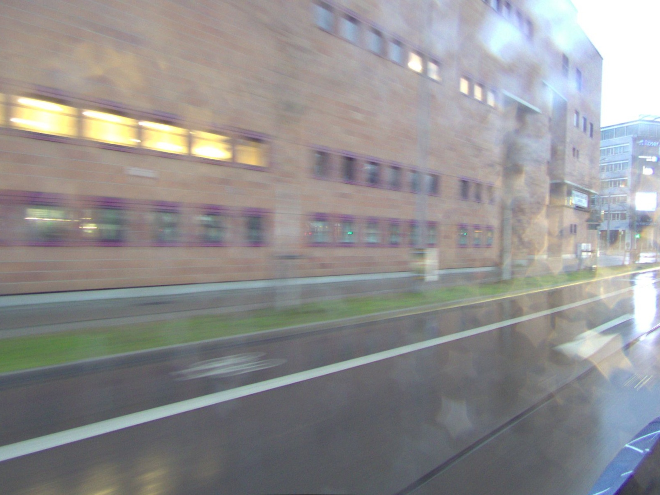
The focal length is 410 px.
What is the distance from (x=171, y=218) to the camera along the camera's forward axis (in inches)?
383

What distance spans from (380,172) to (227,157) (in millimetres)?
5986

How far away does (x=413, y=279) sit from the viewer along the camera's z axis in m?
11.8

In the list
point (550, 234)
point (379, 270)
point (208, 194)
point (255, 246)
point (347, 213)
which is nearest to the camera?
point (208, 194)

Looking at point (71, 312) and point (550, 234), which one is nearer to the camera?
point (71, 312)

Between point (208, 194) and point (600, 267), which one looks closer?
point (208, 194)

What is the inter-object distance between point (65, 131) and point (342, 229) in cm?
835

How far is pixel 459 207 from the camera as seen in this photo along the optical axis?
705 inches

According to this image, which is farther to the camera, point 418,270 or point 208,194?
point 418,270

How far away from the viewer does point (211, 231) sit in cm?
1050

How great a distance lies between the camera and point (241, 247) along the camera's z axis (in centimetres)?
1079

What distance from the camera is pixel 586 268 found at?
22353mm

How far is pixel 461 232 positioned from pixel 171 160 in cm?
1327

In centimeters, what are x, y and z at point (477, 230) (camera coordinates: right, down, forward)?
(685, -76, 1948)

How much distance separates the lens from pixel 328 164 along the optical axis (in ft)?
42.3

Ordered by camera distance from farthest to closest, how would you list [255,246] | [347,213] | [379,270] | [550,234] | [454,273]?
[550,234], [454,273], [379,270], [347,213], [255,246]

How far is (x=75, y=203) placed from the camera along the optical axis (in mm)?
8146

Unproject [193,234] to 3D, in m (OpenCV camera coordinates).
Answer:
(-3.35, -0.30, 9.86)

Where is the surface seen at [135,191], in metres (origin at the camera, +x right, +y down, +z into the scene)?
(-4.34, -1.21, 8.93)

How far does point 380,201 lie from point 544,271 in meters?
10.3

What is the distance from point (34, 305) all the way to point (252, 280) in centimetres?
497

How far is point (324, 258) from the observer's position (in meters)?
12.8

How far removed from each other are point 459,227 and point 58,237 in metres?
14.9
